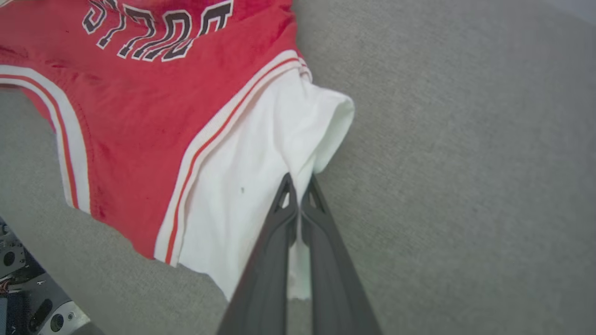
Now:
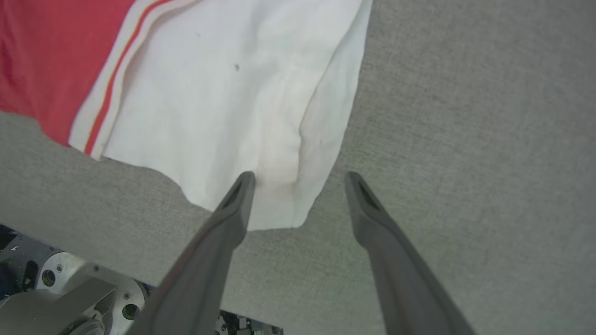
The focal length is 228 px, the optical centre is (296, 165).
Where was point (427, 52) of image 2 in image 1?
[443, 271]
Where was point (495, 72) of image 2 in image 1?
[500, 297]
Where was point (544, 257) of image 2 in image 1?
out of view
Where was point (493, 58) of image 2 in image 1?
[499, 285]
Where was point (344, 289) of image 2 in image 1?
out of view
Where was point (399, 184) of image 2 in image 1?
out of view
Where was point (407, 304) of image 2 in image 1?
on the gripper
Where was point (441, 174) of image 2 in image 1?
out of view
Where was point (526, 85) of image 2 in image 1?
[527, 312]
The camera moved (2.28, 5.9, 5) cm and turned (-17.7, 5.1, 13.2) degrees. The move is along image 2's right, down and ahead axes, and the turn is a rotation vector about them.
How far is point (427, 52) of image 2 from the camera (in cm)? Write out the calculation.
In image 1: (443, 271)
Lens distortion: small
Without the rotation = (443, 271) rotated by (17.7, -5.1, -13.2) degrees = (418, 162)
Parallax in y = 162 - 52 = 110 px
Pixels from centre = 162 - 165 = -3 px
Depth = (focal length * move down - pixels from centre * move ahead) / parallax = (228 * 5.9 - (-3) * 5) / 110 = (1345.2 - (-15)) / 110 = 1360.2 / 110 = 12.4 cm
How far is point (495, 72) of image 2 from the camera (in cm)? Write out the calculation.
In image 1: (500, 297)
Lens distortion: too large to triangulate
Estimated depth ~ 12.1 cm
